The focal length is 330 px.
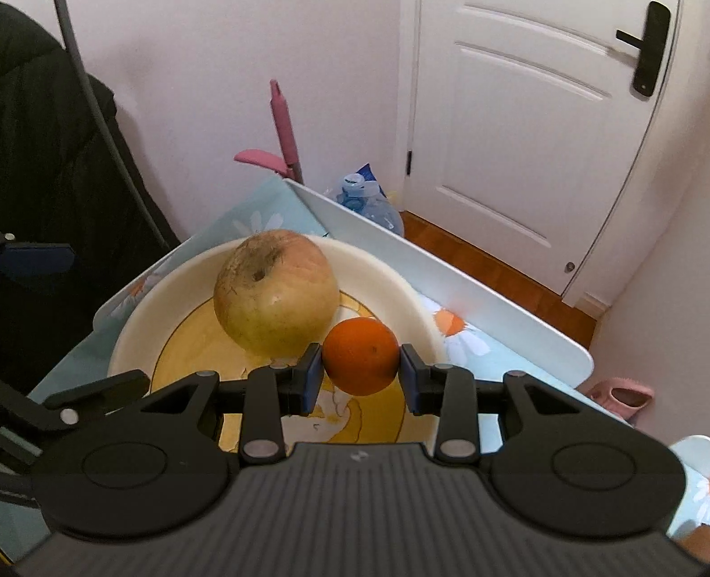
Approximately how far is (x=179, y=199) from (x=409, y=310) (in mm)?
664

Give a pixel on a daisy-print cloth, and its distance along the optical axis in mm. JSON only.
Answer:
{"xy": [462, 333], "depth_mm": 210}

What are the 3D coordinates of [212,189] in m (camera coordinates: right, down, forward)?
(-0.339, -0.232, 0.716)

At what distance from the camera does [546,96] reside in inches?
28.03

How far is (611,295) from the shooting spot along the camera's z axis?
0.946m

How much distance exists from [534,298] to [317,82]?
41.07 inches

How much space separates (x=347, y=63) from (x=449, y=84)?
0.340 meters

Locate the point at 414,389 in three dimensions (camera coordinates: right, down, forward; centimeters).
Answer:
(1.9, 3.2, 10.2)

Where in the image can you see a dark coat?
(44, 176)

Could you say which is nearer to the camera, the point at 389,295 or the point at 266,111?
the point at 389,295

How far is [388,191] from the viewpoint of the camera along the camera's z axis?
134.3 centimetres

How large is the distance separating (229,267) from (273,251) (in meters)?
0.028

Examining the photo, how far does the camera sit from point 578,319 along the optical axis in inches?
41.92

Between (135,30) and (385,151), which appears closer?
(135,30)

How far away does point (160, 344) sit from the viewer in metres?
0.197

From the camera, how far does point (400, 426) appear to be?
0.555 ft

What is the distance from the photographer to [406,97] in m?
1.022

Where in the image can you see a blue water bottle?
(372, 203)

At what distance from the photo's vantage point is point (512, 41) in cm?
66.5

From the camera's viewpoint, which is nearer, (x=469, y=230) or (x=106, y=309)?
(x=106, y=309)
